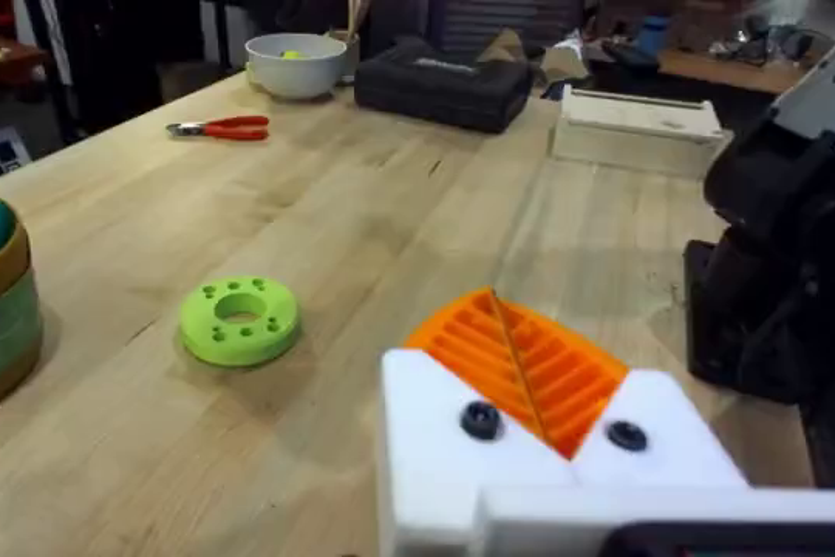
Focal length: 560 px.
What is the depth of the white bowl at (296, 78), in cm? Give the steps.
Physical size ≈ 13.7 cm
Edge pixels: (249, 66), (342, 66)
Size in pixels = 342 - 249 = 93 px
Depth = focal length * physical size / size in pixels = 560 * 13.7 / 93 = 82.5 cm
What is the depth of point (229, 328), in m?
0.40
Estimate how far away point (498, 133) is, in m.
0.79
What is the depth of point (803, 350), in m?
0.40
